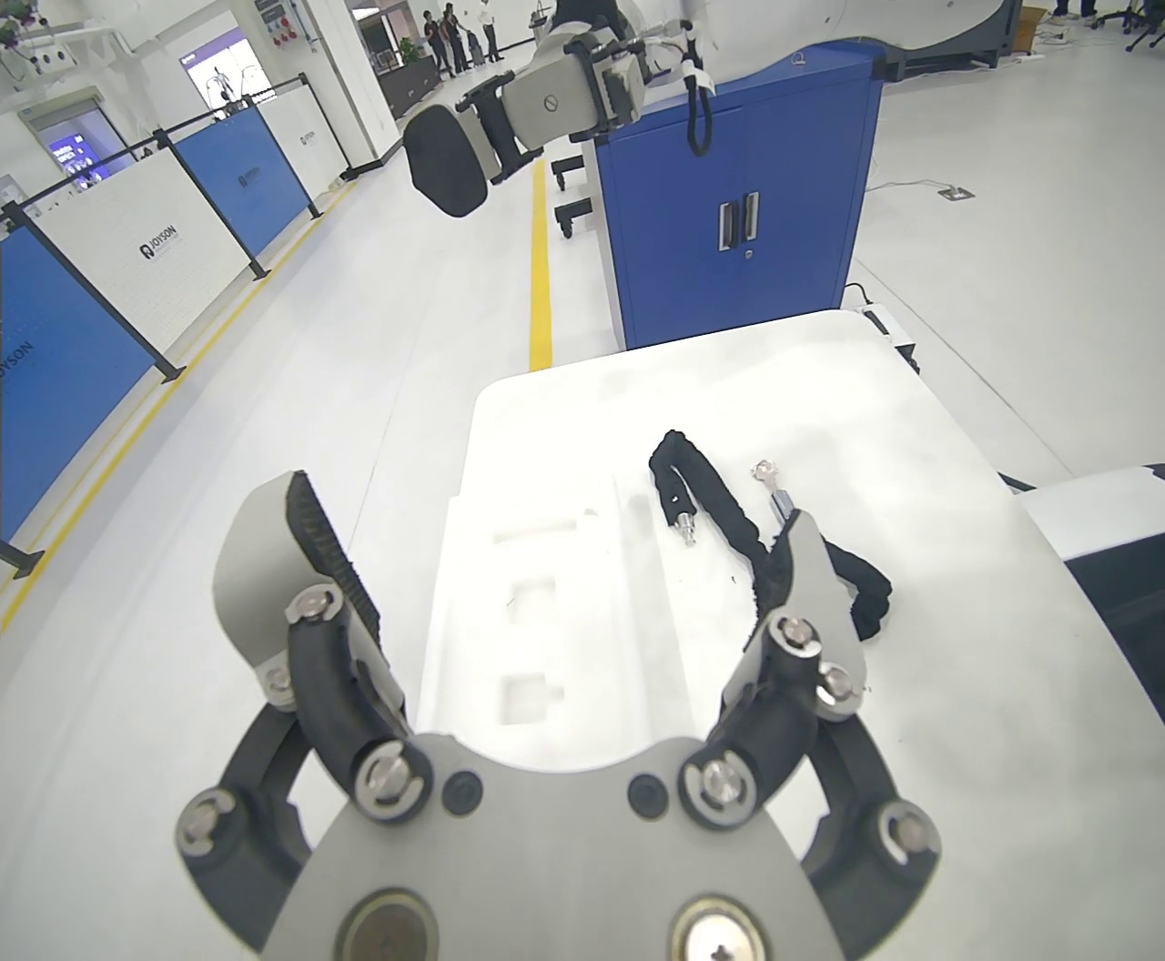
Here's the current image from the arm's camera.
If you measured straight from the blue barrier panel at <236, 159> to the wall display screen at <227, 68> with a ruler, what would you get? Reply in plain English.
Roughly 216.1 centimeters.
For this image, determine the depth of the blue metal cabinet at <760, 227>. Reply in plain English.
I'd say 105.4 centimeters.
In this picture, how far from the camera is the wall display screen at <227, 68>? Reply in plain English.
Around 423.2 centimeters.
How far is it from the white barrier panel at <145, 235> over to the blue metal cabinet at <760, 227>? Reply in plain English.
Just about 374.0 centimeters.
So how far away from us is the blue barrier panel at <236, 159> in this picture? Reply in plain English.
It's about 342.3 centimeters away.
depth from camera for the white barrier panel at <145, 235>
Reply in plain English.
Depth: 264.6 centimeters.
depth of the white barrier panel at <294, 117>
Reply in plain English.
The white barrier panel at <294, 117> sits about 415.6 centimeters away.
